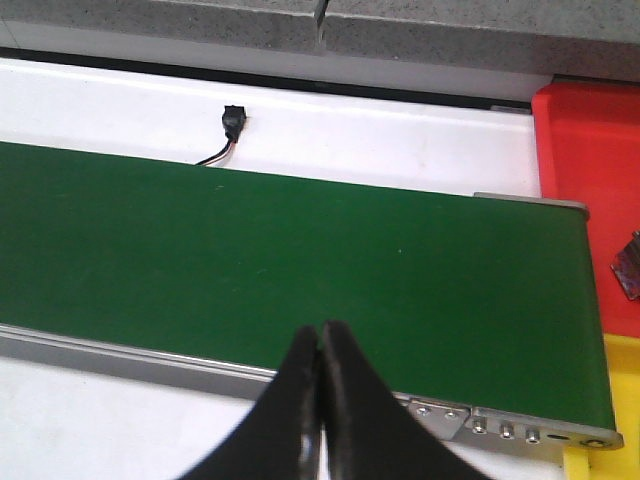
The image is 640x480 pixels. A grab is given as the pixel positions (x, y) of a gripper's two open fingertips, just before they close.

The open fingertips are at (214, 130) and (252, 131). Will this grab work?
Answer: No

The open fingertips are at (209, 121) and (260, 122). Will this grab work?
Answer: Yes

